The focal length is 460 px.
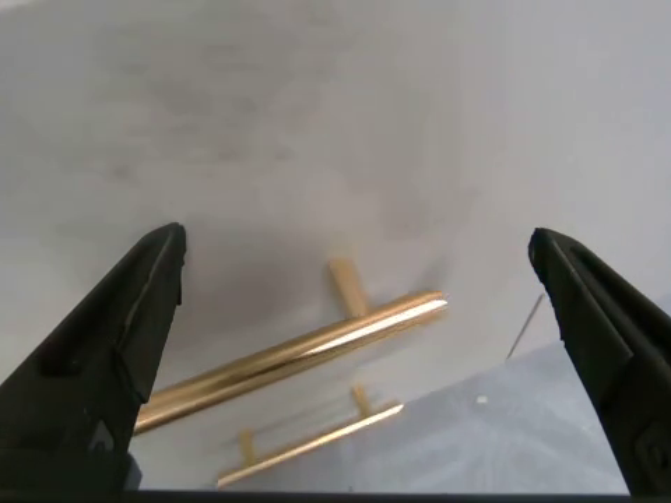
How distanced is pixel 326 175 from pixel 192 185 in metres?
0.05

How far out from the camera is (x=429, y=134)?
0.18 metres

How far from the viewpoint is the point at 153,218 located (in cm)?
16.3

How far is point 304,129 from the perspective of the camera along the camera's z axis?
0.547 feet

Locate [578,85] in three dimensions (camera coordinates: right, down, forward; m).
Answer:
(0.103, -0.070, 0.194)

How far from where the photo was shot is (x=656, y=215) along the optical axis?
11.93 inches

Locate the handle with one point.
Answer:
(302, 352)

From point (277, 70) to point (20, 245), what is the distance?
10.5cm

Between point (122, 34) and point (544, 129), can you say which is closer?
point (122, 34)

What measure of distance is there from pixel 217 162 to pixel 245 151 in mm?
11

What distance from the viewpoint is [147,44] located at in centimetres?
12.4

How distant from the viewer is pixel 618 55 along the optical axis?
193mm

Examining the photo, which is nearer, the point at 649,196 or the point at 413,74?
the point at 413,74

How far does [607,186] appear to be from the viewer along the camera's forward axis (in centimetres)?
25.7

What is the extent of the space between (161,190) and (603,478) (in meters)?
0.56

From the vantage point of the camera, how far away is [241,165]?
16.7 centimetres

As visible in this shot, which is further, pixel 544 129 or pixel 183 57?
pixel 544 129

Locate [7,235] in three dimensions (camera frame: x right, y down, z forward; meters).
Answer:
(-0.109, -0.005, 0.149)
